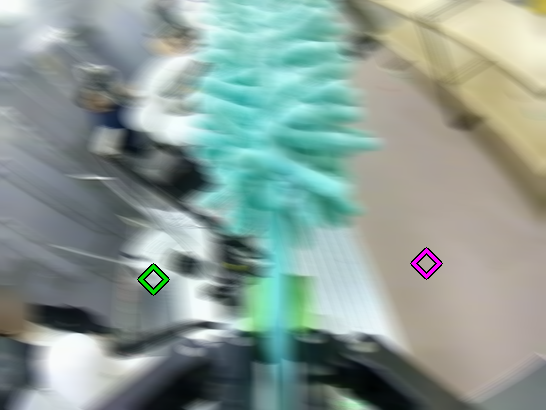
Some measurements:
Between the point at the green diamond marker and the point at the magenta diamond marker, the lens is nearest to the point at the magenta diamond marker.
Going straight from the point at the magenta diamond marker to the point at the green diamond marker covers 110 cm.
